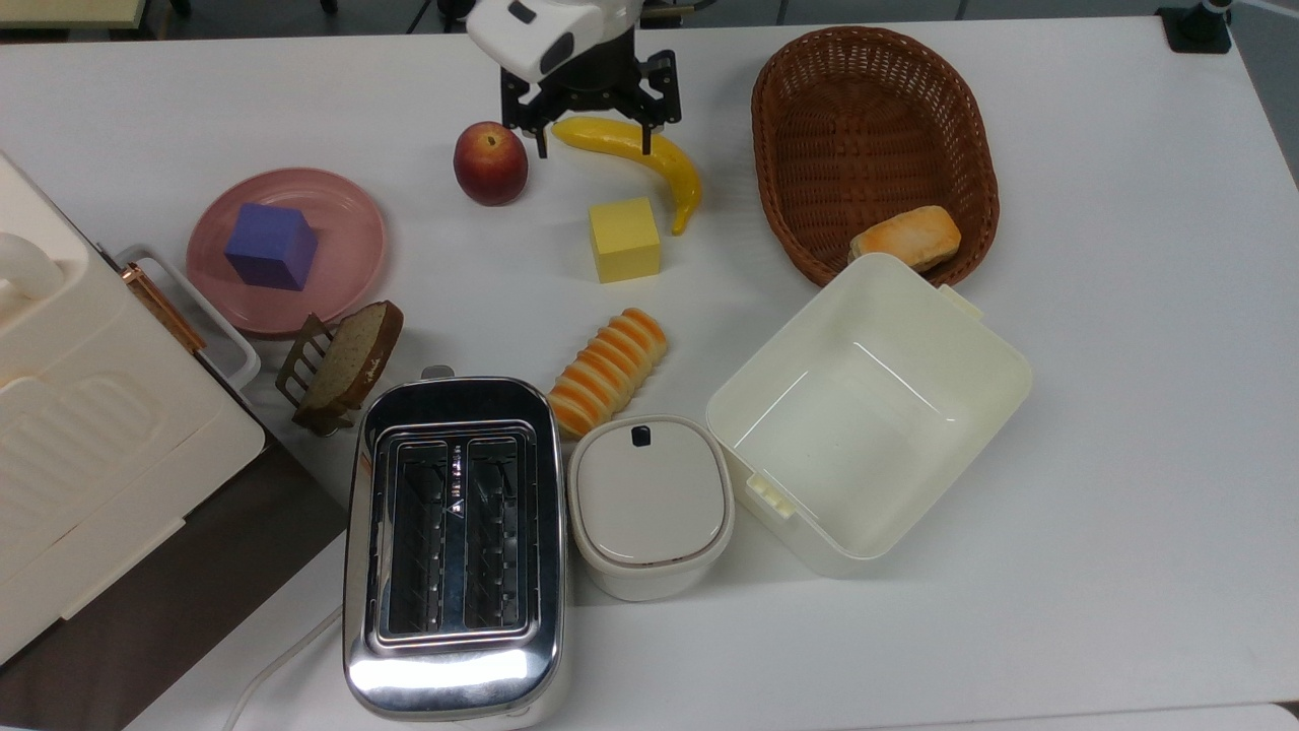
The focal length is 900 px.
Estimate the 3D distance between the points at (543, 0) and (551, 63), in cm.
4.0
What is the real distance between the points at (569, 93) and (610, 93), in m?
0.03
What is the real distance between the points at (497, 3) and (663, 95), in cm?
17.2
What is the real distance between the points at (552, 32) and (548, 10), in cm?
1.6
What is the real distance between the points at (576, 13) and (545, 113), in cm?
14.6
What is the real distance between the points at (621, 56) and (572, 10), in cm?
8.0
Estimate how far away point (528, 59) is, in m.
0.60
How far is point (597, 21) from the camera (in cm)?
62.1
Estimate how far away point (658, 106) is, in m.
0.77
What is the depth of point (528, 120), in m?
0.77
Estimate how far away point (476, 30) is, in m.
0.62
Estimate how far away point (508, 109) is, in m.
0.74
